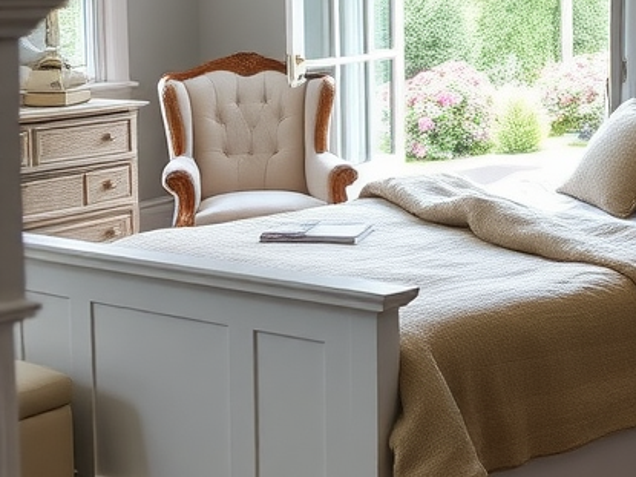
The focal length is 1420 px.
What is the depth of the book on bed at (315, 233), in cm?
365.8
